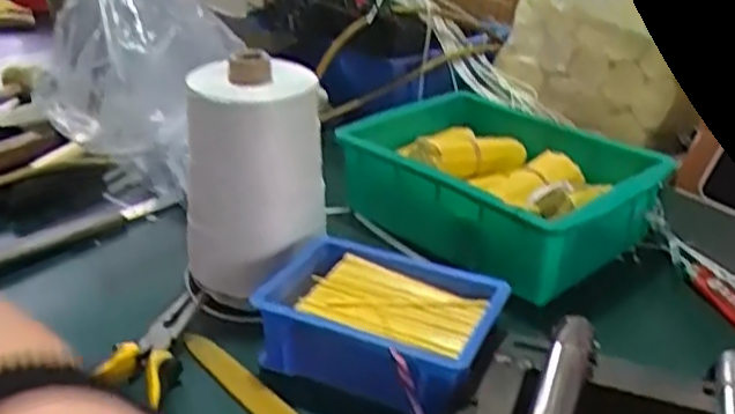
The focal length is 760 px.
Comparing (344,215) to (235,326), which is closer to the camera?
(235,326)

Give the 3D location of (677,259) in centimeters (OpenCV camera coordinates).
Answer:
(24.4, 4.1, 59.7)

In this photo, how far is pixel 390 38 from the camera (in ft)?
2.71

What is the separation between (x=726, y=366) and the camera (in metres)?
0.43

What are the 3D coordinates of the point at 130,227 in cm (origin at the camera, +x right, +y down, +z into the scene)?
(-20.2, 1.7, 64.5)

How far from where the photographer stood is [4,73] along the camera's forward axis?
0.84m

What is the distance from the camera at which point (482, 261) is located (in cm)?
58.1

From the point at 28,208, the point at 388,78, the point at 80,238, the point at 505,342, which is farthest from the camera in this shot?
the point at 388,78

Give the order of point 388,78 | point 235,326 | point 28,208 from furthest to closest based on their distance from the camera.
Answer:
point 388,78, point 28,208, point 235,326

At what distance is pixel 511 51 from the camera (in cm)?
86.9

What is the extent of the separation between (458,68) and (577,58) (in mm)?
140

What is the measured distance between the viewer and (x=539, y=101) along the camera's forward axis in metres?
0.81

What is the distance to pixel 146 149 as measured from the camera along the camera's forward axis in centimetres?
67.3

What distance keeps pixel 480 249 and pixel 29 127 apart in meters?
0.48

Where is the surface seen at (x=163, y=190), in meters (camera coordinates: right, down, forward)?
(-0.183, -0.015, 0.681)

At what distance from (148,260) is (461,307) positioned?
27.6 centimetres

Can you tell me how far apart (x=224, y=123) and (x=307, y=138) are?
0.06m

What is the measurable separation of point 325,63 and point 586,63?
27.0 cm

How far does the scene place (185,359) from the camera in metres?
0.50

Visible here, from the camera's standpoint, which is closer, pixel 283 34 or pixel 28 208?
pixel 28 208

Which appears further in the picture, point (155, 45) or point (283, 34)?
point (283, 34)

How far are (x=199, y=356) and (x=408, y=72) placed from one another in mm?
445

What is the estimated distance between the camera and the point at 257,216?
555 mm
